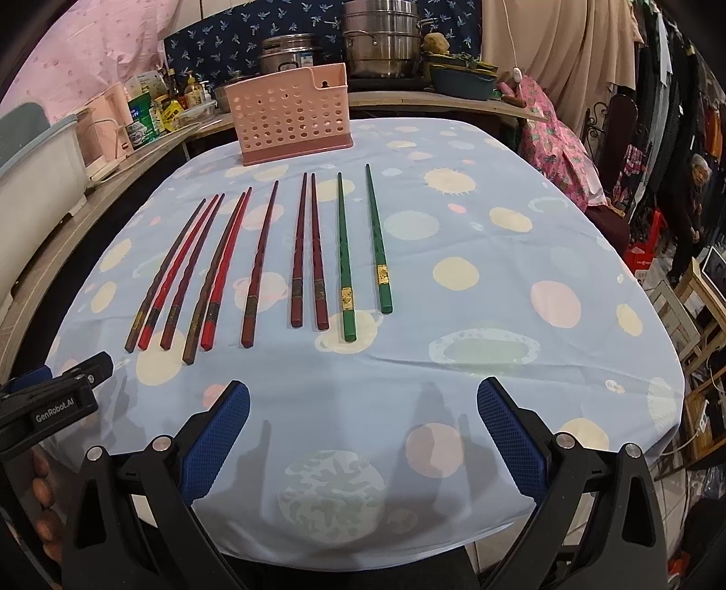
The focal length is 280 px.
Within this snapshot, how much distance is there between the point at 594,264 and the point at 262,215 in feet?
1.124

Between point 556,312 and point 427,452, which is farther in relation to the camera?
point 556,312

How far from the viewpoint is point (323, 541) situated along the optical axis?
9.7cm

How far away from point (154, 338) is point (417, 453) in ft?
0.688

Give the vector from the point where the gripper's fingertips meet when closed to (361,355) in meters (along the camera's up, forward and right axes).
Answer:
(0.007, 0.034, -0.003)

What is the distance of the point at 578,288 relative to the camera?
18.5 centimetres

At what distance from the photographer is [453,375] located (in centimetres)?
15.0

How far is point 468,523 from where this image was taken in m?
0.097

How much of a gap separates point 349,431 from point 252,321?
98 millimetres

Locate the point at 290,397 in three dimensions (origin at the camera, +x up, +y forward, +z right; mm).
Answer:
(-52, 148, -42)

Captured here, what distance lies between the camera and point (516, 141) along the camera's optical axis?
77.5 cm

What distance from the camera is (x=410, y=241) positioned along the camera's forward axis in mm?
229

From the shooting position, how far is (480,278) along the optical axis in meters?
0.197

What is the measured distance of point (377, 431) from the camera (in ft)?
0.437

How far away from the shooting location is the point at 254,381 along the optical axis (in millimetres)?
155

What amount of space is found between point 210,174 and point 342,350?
1.388 ft

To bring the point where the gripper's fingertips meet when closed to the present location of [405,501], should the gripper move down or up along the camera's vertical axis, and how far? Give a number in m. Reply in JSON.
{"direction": "down", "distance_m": 0.056}

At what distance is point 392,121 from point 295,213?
40.7cm

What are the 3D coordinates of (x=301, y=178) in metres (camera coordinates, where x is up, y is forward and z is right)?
(0.161, 0.325, -0.081)

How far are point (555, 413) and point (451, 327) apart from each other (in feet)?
0.282

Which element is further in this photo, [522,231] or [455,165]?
[455,165]

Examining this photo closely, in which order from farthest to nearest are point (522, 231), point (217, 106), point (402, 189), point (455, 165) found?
1. point (217, 106)
2. point (455, 165)
3. point (402, 189)
4. point (522, 231)

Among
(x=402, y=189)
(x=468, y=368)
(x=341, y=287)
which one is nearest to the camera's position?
(x=468, y=368)

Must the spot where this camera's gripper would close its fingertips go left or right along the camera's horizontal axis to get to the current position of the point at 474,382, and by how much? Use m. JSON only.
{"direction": "right", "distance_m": 0.061}

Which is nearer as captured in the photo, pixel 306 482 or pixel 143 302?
pixel 306 482

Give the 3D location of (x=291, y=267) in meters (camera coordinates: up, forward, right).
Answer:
(0.030, 0.219, -0.058)

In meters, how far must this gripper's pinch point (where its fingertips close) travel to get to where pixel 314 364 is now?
0.045
